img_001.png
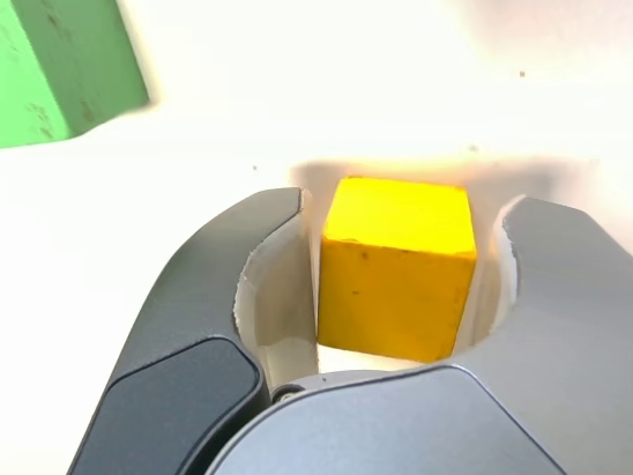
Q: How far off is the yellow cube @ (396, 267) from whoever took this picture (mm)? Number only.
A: 112
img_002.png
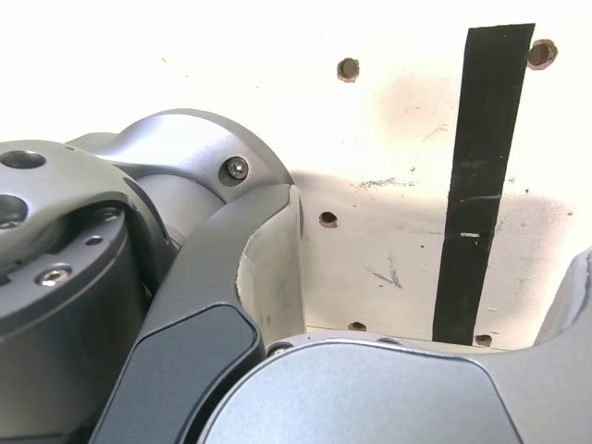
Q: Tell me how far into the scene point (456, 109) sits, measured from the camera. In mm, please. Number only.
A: 134
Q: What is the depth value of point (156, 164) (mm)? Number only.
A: 151
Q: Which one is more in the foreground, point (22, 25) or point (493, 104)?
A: point (493, 104)
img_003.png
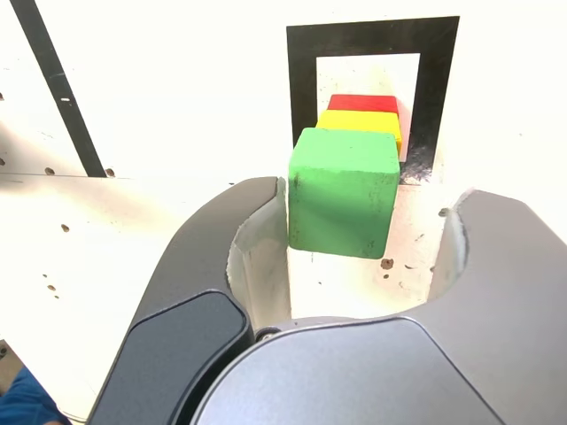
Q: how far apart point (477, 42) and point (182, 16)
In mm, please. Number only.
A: 178
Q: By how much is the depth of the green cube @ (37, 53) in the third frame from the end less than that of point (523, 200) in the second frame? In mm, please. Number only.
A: 38
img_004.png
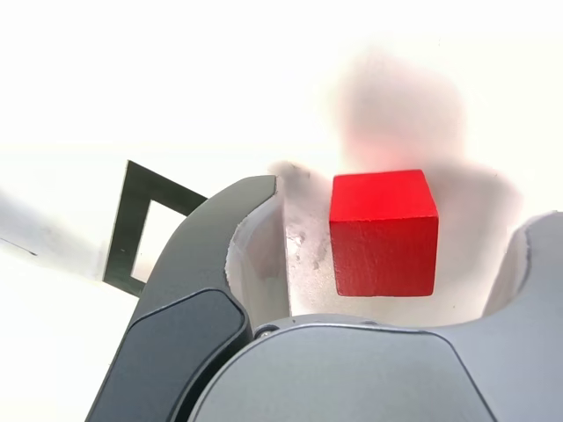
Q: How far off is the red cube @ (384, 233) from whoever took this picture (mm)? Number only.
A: 121
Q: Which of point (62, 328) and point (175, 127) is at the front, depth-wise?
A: point (175, 127)
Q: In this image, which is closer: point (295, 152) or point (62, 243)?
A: point (295, 152)
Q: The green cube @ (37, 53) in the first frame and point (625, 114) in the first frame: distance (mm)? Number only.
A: 155
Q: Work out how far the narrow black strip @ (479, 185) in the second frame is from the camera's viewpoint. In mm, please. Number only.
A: 146
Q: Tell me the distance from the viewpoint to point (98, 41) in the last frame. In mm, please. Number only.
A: 152
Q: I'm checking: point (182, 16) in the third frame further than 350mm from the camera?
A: No
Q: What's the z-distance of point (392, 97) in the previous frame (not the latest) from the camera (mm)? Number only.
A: 216
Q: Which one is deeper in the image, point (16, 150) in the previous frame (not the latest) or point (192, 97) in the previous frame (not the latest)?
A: point (16, 150) in the previous frame (not the latest)
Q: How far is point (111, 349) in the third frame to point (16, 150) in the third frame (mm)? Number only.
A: 297
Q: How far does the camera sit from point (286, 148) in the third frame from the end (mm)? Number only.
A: 159
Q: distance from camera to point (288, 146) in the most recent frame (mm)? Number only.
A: 162
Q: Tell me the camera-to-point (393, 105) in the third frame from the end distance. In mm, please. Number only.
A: 139
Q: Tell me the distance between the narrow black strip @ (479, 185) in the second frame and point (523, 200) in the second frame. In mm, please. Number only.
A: 18
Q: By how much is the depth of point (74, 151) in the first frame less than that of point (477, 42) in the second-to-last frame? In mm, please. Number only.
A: 27
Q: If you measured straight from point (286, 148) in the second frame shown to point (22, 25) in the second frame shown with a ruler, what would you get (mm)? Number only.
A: 129
